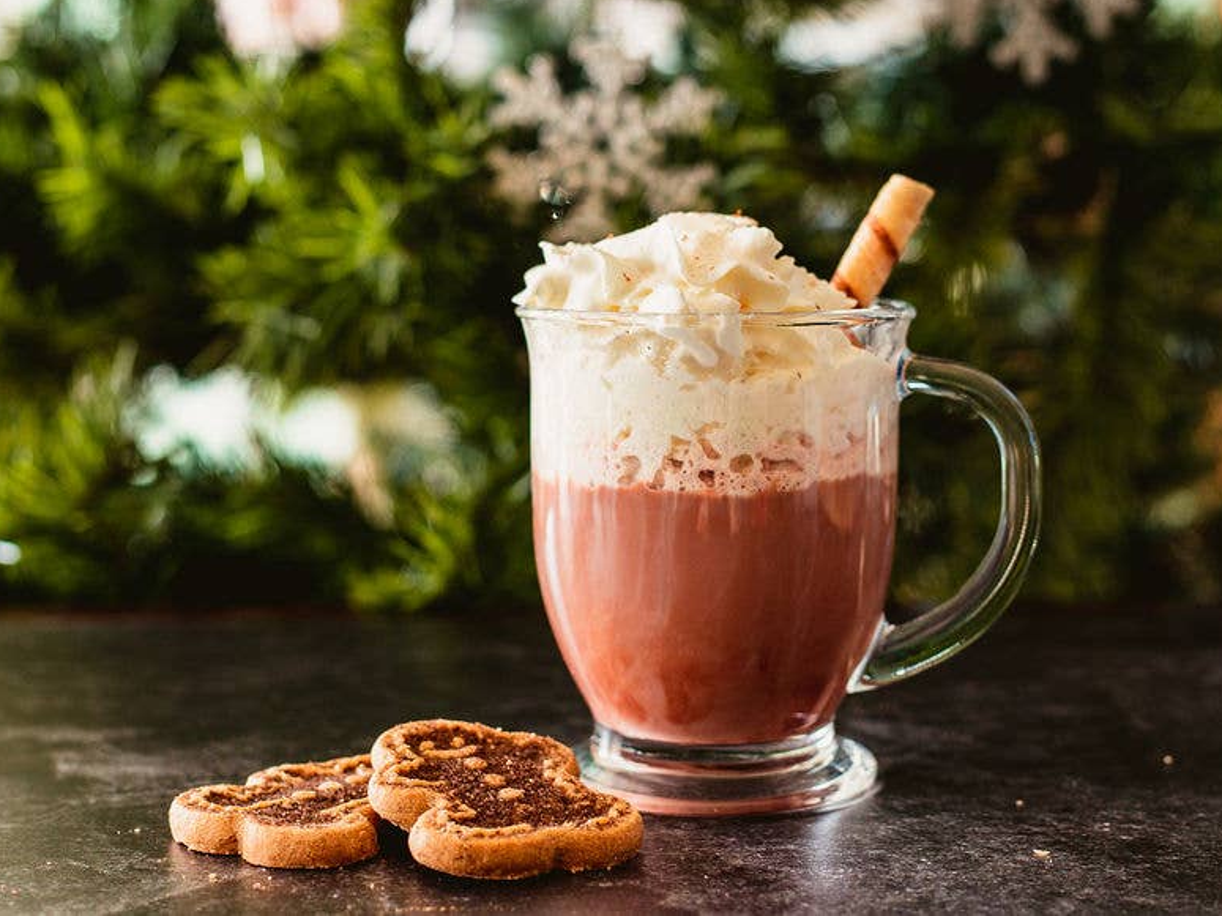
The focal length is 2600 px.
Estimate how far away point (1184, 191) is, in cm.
90.1
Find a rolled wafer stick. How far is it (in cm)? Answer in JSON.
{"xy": [882, 238], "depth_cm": 63.7}
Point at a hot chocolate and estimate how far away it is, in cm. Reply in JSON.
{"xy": [705, 481], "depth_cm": 60.4}
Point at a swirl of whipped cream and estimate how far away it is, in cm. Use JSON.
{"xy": [699, 366], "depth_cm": 59.7}
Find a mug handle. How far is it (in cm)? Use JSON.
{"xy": [1006, 539], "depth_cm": 64.9}
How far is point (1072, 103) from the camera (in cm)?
89.5
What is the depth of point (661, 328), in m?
0.595
